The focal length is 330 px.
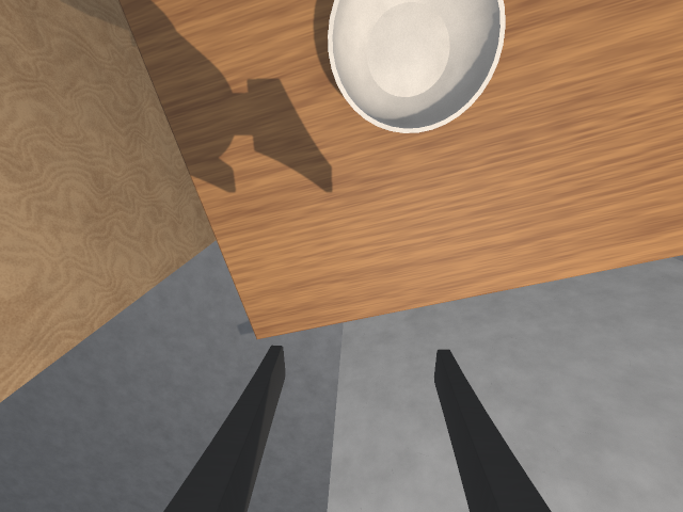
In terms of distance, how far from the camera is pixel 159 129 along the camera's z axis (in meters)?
0.791

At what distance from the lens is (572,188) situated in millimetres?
267

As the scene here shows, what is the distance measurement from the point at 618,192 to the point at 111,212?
0.718m

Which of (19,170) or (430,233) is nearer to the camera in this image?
(430,233)

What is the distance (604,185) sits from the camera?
0.265 metres

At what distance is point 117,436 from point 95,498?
0.479 metres

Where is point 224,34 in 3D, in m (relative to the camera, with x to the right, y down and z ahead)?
(-0.086, -0.163, 0.242)

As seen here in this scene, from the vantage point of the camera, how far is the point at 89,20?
644mm

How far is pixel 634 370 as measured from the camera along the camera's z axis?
1.755 feet

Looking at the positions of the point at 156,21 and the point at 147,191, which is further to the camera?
the point at 147,191

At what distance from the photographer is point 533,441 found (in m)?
0.472

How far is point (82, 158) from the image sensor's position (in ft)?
1.831

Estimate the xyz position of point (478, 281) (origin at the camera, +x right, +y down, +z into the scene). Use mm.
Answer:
(125, 23, 300)

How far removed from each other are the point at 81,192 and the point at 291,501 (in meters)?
1.638

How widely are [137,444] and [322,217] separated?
1.731 metres

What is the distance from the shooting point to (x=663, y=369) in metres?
0.523

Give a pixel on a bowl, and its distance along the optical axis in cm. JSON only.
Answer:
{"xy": [414, 58], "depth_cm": 23.7}

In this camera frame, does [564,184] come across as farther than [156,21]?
Yes
